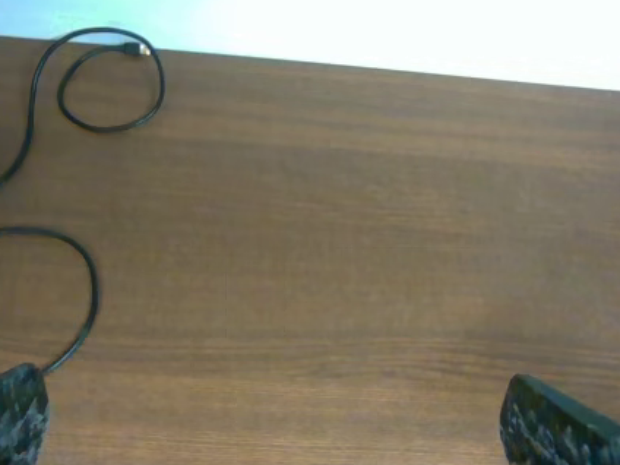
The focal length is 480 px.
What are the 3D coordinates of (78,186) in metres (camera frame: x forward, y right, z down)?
(0.514, -0.258, -0.051)

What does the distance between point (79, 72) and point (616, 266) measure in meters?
0.69

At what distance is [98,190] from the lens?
1.688 ft

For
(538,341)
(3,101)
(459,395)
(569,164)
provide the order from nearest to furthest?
(459,395) < (538,341) < (3,101) < (569,164)

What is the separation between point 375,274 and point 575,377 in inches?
8.81

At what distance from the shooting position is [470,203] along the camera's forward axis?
575 mm

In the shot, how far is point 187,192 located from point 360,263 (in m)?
0.21

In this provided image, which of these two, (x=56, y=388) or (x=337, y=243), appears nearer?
(x=56, y=388)

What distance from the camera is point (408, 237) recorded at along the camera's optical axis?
0.54 m

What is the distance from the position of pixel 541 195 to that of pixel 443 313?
8.56 inches

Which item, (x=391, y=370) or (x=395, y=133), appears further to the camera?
(x=395, y=133)

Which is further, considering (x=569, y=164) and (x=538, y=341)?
(x=569, y=164)

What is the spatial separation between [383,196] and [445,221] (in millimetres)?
76

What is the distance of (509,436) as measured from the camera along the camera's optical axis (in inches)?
3.81

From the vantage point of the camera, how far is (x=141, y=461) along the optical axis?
399 millimetres

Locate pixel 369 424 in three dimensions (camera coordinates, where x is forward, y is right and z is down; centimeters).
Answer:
(44.0, 5.4, 17.7)

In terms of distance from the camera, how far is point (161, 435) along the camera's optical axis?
41.1cm

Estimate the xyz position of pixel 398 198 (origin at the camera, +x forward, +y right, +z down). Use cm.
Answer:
(56.6, 10.3, -4.1)

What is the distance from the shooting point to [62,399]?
16.18 inches

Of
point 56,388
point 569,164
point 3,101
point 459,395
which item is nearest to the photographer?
point 56,388

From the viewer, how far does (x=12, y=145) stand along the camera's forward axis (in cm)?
52.6

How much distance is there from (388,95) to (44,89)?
441 millimetres

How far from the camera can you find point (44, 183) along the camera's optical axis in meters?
0.51
